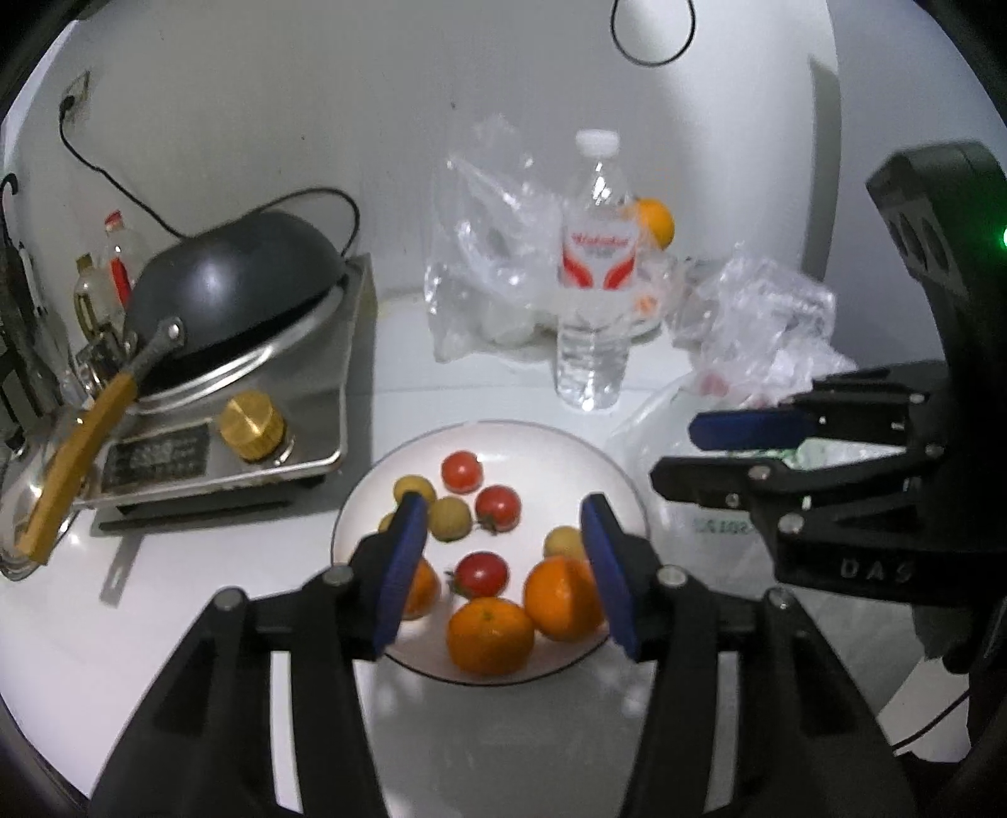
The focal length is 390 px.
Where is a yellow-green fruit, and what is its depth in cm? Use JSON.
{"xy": [449, 515], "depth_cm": 21.0}
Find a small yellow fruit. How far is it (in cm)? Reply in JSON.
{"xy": [652, 214], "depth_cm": 48.4}
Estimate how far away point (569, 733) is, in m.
0.130
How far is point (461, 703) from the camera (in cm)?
14.7
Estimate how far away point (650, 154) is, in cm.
52.4
